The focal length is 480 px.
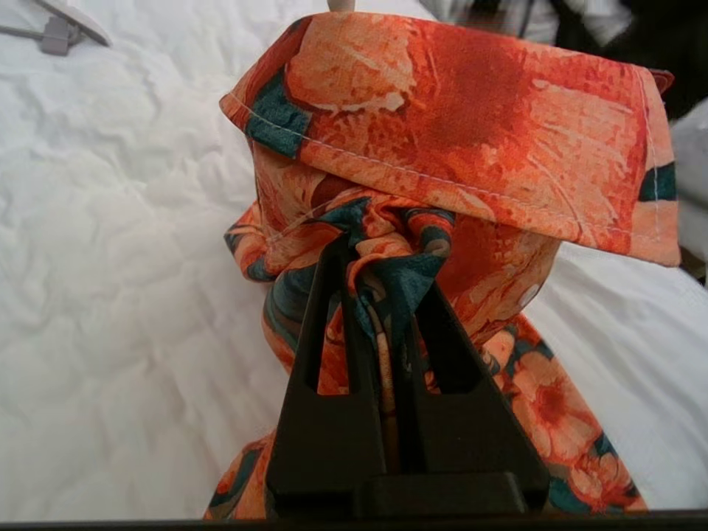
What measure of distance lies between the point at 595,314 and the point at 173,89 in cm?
57.5

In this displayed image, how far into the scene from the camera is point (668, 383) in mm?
542

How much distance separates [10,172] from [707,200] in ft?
3.633

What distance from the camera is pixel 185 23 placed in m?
0.657

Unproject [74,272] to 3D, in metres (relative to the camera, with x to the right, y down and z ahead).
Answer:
(-0.244, 0.006, 0.403)

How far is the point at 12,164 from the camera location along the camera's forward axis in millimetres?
443

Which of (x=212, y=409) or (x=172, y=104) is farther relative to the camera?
(x=172, y=104)

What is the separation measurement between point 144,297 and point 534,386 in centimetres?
35.9

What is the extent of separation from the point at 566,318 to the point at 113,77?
2.005 ft

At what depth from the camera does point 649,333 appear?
56.9 centimetres

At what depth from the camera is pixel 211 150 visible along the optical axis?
0.514 m

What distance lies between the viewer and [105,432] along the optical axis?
1.140 feet

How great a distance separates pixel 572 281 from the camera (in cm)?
58.0

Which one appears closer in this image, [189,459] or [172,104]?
[189,459]

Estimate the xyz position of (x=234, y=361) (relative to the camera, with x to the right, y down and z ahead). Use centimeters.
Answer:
(-10.2, 8.2, 40.2)

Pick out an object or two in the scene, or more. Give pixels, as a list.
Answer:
- collar (380,254)

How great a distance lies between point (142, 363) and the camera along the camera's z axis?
380mm
